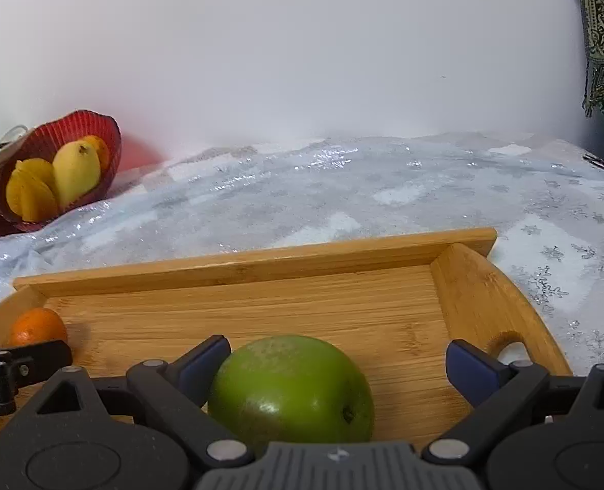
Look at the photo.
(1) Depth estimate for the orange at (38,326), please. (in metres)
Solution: 0.19 m
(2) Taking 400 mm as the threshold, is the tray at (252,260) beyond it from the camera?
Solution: nope
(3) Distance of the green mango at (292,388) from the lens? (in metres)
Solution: 0.10 m
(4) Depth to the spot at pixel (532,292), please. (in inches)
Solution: 8 in
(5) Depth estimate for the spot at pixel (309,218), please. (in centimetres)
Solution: 31 cm
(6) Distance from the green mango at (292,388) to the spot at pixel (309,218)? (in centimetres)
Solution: 22 cm
